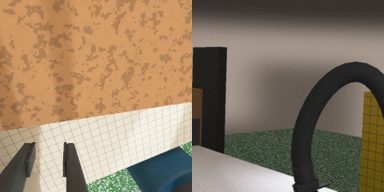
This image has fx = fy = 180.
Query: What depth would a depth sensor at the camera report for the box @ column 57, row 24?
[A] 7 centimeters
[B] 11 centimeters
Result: A
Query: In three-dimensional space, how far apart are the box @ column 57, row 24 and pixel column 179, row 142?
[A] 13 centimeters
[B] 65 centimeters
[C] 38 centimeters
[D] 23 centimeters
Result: D
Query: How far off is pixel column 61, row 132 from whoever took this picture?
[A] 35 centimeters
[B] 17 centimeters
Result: B
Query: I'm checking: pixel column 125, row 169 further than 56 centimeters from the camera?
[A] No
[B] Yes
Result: B
